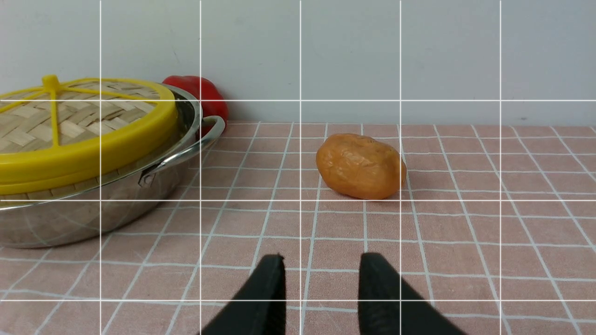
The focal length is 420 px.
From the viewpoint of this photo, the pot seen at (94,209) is 28.7 cm away.
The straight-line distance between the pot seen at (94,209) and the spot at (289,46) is 26.2 cm.
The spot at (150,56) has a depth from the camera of 47.9 cm.
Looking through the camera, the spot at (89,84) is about 38.0 cm away.
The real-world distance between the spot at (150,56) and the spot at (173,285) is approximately 29.8 cm.
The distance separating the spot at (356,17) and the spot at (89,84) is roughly 26.1 cm.
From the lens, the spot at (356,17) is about 42.3 cm away.
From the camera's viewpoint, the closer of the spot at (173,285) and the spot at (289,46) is the spot at (173,285).
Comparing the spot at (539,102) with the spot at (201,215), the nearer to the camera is the spot at (201,215).
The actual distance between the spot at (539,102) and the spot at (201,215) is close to 36.5 cm.
